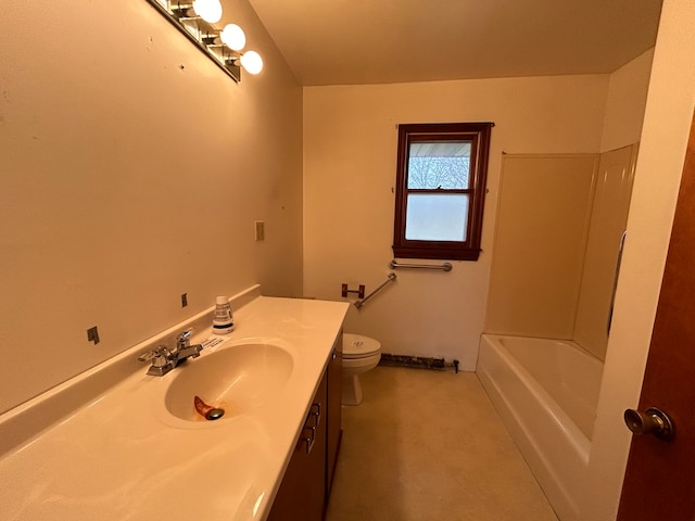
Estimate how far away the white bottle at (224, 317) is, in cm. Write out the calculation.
Endpoints: (223, 295), (222, 334)
Actual size ≈ 15.2 cm
Size in pixels = sqrt((223 - 222)^2 + (334 - 295)^2) = 39 px
Focal length ≈ 280 px
Depth = focal length * actual size / size in pixels = 280 * 15.2 / 39 = 109.1 cm
